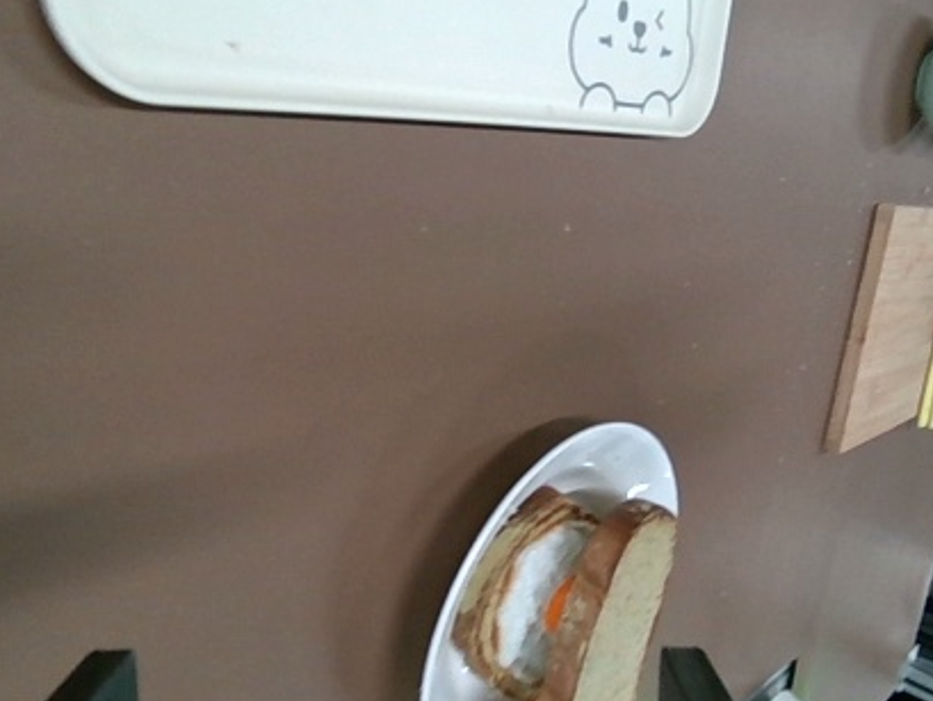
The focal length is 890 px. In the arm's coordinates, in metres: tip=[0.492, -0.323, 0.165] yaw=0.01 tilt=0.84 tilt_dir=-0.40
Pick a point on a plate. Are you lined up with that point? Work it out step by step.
Plate: pixel (610, 464)
Spot straight below the gripper: (32, 396)
Offset right in the image ~ 0.289 m
Offset up in the image ~ -0.142 m
Image right, in the arm's axes = (cos(yaw), sin(yaw)) = (cos(0.01), sin(0.01)) = (1.000, 0.010)
Image up, in the arm's axes = (-sin(yaw), cos(yaw)) = (-0.010, 1.000)
Move = offset right * image right + offset up * image up = 0.289 * (1.000, 0.010) + (-0.142) * (-0.010, 1.000) = (0.290, -0.139) m
New position = tip + move = (0.492, -0.323) + (0.290, -0.139) = (0.782, -0.462) m
Length of the move = sqrt(0.290**2 + (-0.139)**2) = 0.322 m
Lined up (within 0.02 m)? 0.322 >= 0.02, so no
